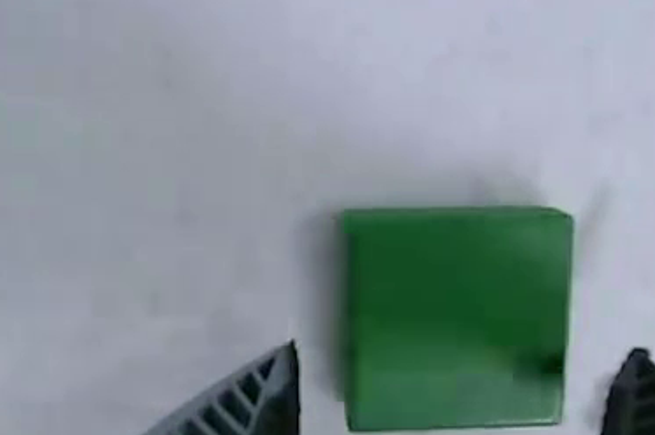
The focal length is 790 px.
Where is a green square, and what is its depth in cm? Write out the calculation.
Position in the image: (455, 316)
Edge pixels: (455, 207), (455, 428)
Apparent size = 428 − 207 = 221 px
True size ≈ 3.6 cm
Depth = focal length × true size ÷ apparent size = 790 × 3.6 ÷ 221 = 12.9 cm
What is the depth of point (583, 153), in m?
0.13
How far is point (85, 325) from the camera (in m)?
0.13
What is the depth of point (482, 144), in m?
0.13
